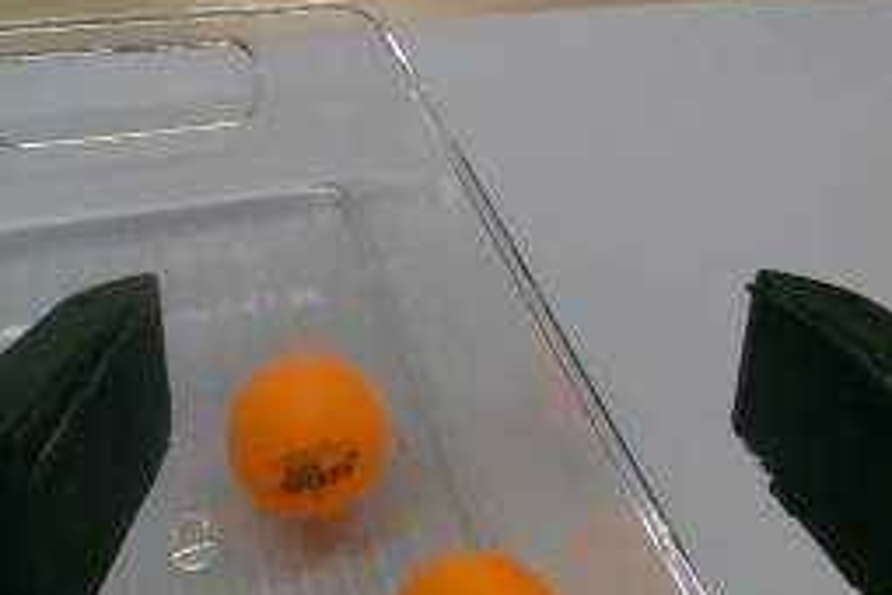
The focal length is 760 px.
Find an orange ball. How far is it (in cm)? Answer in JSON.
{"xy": [309, 428], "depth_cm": 17.9}
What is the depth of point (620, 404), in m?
0.241
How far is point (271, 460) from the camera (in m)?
0.179
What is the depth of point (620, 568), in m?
0.206
